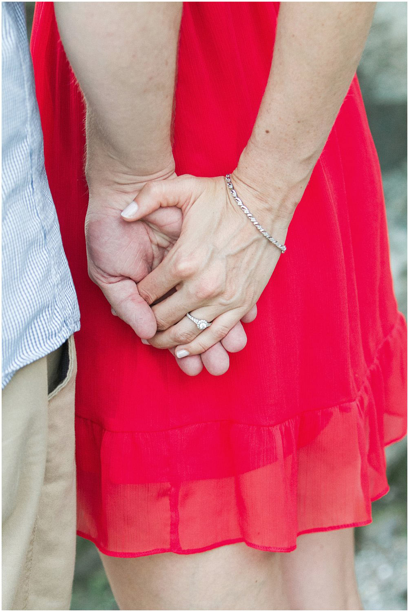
Input: What is the distance between the spot at pixel (361, 25) and the silver tennis bracelet at pixel (251, 216), measured point to point (cm)? Leave out the unit.
Output: 13.6
Input: What is the distance between the spot at pixel (145, 347) and the spot at pixel (252, 28), measured point to point (cm)? Leave out the unit.
Output: 22.9
Input: Tell me how far into the scene the silver tennis bracelet sits, measured from the camera. In cm, please. Leave out the unit.
Output: 58.3
Input: Does the spot at pixel (361, 25) appear closer to the camera than the spot at pixel (145, 347) in this picture? Return a boolean.
Output: True
